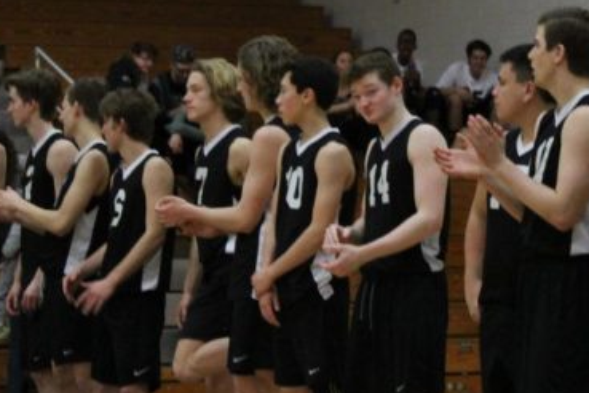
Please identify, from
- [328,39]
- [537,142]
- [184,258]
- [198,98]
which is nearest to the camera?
[537,142]

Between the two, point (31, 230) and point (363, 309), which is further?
point (31, 230)

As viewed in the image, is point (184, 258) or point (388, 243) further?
point (184, 258)

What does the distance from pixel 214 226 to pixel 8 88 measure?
2.08 metres

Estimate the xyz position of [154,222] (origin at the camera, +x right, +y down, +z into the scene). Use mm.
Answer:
(-616, 115, 9524)

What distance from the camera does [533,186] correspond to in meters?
6.93

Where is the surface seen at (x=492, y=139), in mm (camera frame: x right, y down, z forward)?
(616, -176, 6744)

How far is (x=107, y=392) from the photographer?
976cm

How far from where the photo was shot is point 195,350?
368 inches

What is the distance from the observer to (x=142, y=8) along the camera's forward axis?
22596 millimetres

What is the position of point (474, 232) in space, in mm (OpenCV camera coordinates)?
(666, 132, 8014)

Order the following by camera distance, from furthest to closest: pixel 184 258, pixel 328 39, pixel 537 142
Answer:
pixel 328 39 > pixel 184 258 > pixel 537 142

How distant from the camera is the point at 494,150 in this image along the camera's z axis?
22.2 ft

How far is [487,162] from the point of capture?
684cm

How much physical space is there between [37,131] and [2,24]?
11.4 metres

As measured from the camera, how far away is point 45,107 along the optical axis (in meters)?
10.4

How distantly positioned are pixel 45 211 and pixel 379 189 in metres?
2.33

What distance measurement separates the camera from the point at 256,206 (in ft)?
29.1

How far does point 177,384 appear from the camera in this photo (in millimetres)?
16149

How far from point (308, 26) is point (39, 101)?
510 inches

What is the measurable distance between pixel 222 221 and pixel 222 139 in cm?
64

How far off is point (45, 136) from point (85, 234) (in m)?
0.61

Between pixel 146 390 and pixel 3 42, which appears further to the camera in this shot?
pixel 3 42
